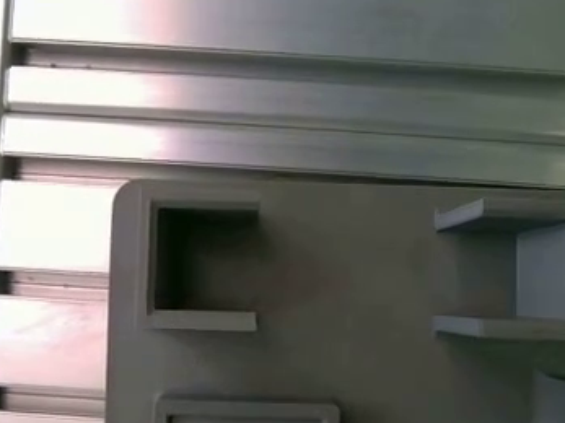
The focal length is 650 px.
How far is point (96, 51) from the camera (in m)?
0.226
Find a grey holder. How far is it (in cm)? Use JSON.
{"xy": [529, 251], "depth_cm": 20.4}
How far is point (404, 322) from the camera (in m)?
0.213
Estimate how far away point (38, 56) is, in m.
0.228
